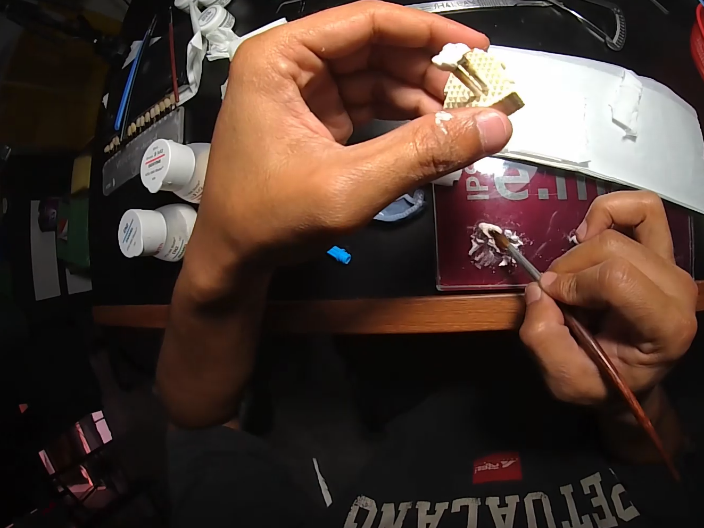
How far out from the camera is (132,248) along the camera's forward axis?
0.20 m

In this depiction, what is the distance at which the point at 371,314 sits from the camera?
215mm

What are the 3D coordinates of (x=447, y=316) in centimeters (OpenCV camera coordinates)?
(6.1, 3.3, 19.9)

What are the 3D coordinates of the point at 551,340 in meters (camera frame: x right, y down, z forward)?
(0.091, 0.034, 0.127)

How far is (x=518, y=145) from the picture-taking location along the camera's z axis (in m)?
0.17

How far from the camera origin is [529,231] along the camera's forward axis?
0.17 metres

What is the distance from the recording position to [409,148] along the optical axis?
0.299 feet

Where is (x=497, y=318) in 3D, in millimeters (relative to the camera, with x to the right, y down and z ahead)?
(92, 34, 190)

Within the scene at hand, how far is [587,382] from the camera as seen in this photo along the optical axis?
118 mm

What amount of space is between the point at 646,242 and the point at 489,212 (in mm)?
96

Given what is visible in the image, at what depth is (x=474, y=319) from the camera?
0.19 meters

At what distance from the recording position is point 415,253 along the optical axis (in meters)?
0.20

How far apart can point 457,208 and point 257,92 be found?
140 millimetres

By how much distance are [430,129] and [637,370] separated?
136 millimetres

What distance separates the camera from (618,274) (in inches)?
3.84
